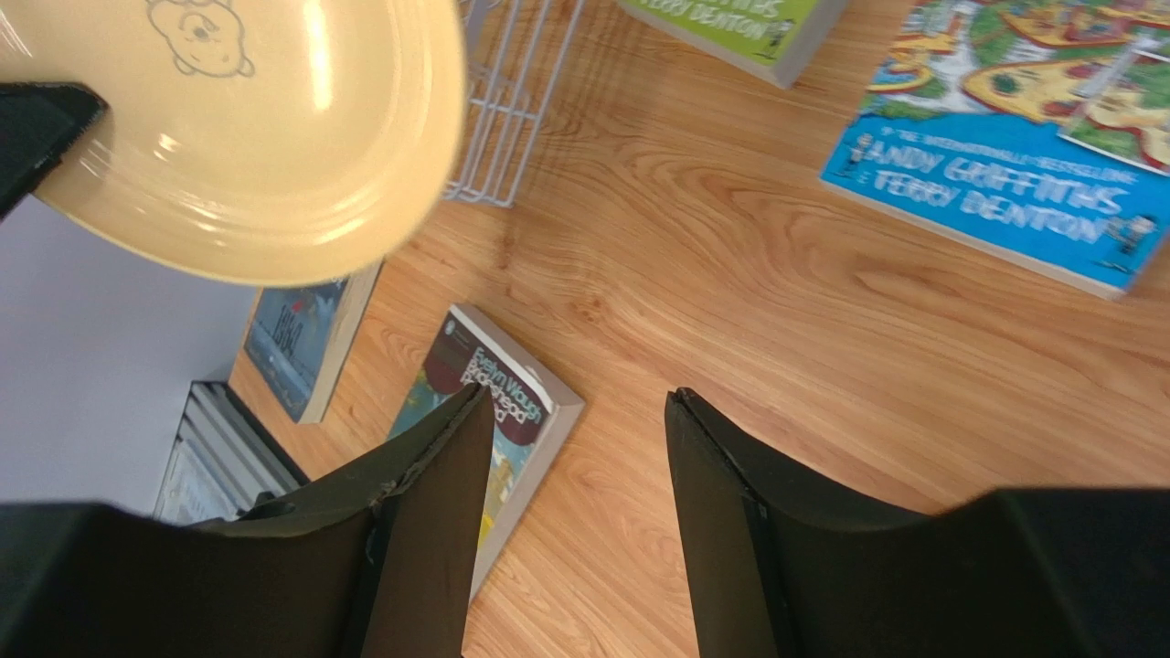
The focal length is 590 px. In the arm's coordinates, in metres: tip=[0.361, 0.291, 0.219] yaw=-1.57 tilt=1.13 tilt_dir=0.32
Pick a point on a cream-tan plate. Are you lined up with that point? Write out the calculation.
Cream-tan plate: at (258, 170)
Going straight down, the gripper lands at: (788, 403)
Gap right in the image ~ -0.155 m
Gap up in the image ~ 0.095 m
Image right, in the arm's axes = (cos(yaw), sin(yaw)) = (cos(-1.57), sin(-1.57)) = (0.001, -1.000)
Image up, in the arm's axes = (-sin(yaw), cos(yaw)) = (1.000, 0.001)
Move = gap right * image right + gap up * image up = -0.155 * (0.001, -1.000) + 0.095 * (1.000, 0.001) = (0.095, 0.155) m
New position = tip + move = (0.361, 0.291) + (0.095, 0.155) = (0.456, 0.446) m
Distance to move = sqrt(0.095**2 + 0.155**2) = 0.182 m
Lined up (within 0.02 m)? 0.182 >= 0.02, so no
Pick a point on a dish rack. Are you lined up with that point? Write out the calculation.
Dish rack: at (517, 42)
Going straight down, the gripper lands at: (788, 403)
Gap right in the image ~ -0.184 m
Gap up in the image ~ 0.276 m
Image right, in the arm's axes = (cos(yaw), sin(yaw)) = (cos(-1.57), sin(-1.57)) = (0.001, -1.000)
Image up, in the arm's axes = (-sin(yaw), cos(yaw)) = (1.000, 0.001)
Move = gap right * image right + gap up * image up = -0.184 * (0.001, -1.000) + 0.276 * (1.000, 0.001) = (0.276, 0.184) m
New position = tip + move = (0.361, 0.291) + (0.276, 0.184) = (0.637, 0.475) m
Distance to move = sqrt(0.276**2 + 0.184**2) = 0.332 m
Lined up (within 0.02 m)? 0.332 >= 0.02, so no
